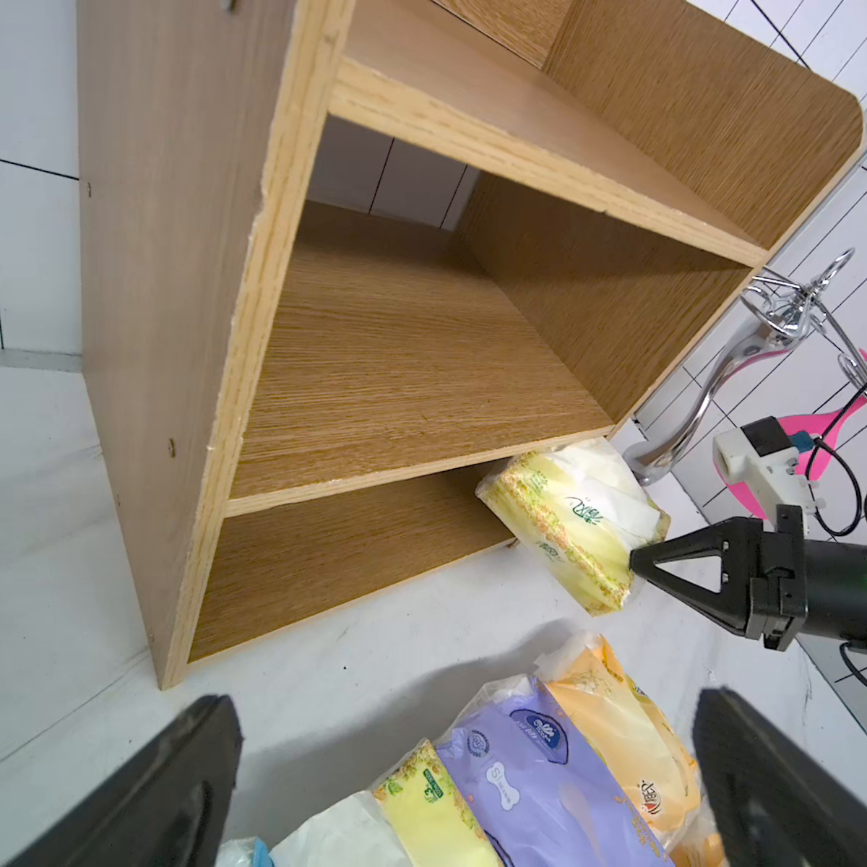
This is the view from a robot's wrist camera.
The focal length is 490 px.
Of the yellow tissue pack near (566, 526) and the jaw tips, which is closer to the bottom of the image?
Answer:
The jaw tips
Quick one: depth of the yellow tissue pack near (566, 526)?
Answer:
0.338 m
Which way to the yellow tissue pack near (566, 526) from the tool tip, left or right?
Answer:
Right
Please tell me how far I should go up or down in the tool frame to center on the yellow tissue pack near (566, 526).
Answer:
Down: 0.117 m
